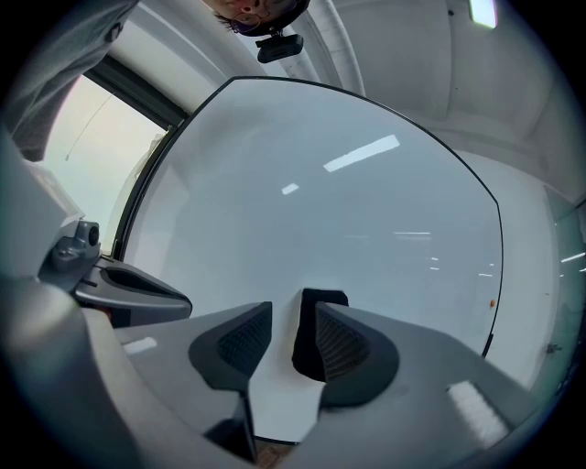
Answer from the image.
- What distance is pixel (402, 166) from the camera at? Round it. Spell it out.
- twenty-four centimetres
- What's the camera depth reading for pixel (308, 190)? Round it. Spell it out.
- twenty-two centimetres
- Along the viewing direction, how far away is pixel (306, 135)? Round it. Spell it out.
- twenty-four centimetres
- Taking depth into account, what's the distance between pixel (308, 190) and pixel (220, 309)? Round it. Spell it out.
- twenty-three centimetres
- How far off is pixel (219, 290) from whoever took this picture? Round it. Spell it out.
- eighteen centimetres
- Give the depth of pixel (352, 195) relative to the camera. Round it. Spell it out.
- twenty-two centimetres
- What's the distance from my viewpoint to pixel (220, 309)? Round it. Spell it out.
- eighteen centimetres
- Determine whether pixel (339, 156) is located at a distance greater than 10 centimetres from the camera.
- yep
